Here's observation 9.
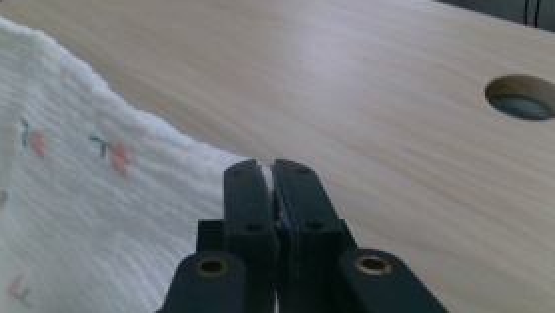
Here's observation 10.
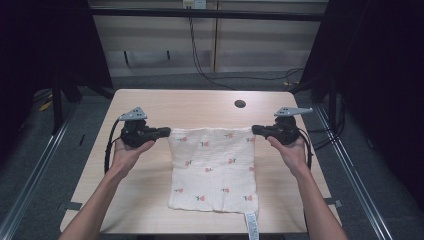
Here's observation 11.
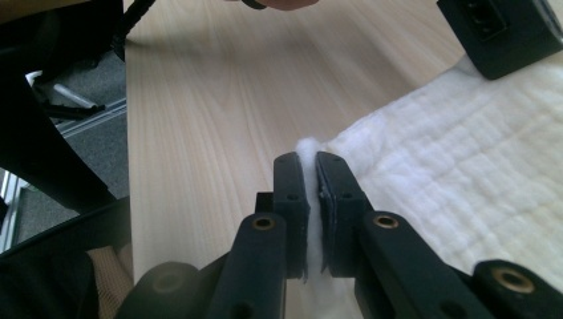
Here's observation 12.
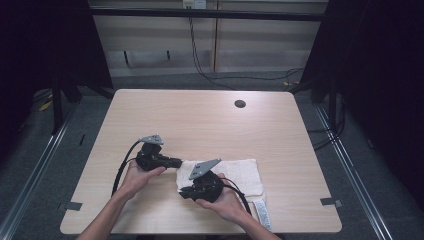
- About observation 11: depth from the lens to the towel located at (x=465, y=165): 0.121 m
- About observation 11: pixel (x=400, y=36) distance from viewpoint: 0.199 m
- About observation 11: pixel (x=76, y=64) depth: 1.476 m
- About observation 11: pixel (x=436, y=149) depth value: 0.132 m
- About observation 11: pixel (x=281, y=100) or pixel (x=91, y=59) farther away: Pixel (x=91, y=59)
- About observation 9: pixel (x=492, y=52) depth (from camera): 0.358 m
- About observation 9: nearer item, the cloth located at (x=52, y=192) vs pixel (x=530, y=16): The cloth located at (x=52, y=192)
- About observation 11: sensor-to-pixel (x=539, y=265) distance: 0.093 m
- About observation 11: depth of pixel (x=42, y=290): 0.223 m
